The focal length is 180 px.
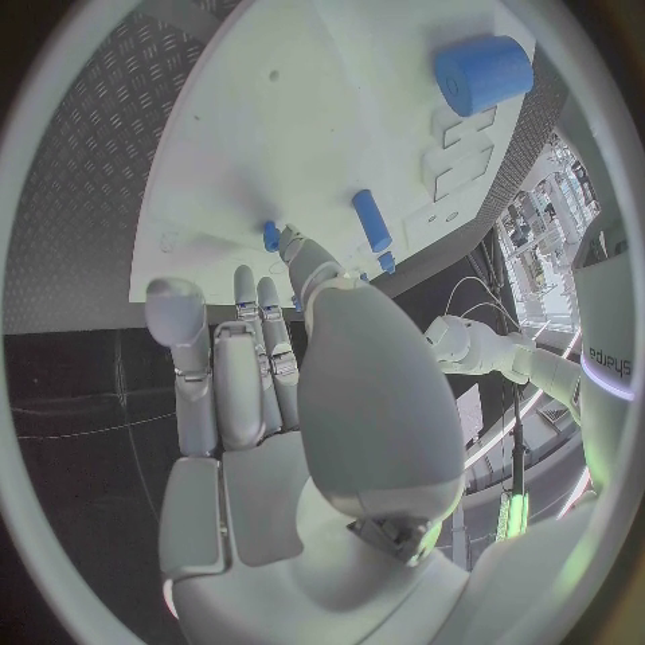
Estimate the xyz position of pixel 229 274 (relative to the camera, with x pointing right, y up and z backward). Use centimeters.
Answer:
(-9.1, 4.0, -17.5)

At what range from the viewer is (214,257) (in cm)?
14.2

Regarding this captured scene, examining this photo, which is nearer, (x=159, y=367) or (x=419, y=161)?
(x=419, y=161)

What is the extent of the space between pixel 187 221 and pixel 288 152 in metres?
0.076

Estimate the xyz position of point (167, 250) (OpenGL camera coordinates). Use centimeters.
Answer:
(-11.5, 4.4, -10.7)

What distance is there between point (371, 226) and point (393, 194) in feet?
0.218

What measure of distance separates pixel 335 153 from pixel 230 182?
6.9cm

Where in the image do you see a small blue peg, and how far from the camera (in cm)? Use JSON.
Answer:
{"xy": [274, 235], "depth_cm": 12.5}

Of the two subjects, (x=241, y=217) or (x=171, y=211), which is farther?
(x=241, y=217)

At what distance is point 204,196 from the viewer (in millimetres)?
90

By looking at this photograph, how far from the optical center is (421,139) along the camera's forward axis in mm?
98

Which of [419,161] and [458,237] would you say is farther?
[458,237]

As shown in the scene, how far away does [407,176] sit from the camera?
0.438ft

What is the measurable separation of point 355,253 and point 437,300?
25.74 inches

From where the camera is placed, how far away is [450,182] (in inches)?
4.76

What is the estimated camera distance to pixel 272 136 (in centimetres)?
7.7

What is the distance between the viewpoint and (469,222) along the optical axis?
0.906 ft

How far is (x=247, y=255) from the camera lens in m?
0.162
